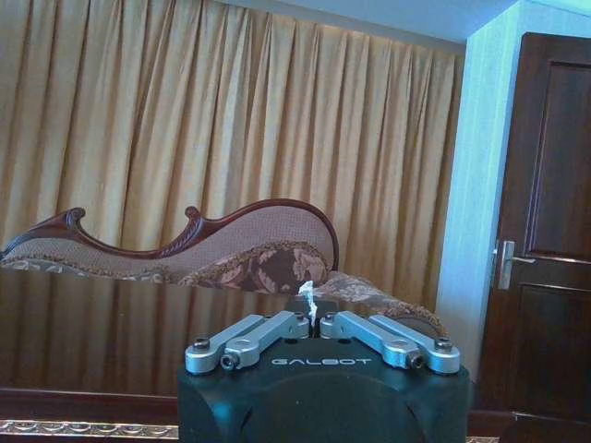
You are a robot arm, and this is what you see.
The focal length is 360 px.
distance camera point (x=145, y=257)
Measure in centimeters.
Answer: 181.0
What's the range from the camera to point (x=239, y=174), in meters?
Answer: 2.418
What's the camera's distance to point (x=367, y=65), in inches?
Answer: 101.1
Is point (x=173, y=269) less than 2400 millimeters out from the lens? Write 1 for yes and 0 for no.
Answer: 1
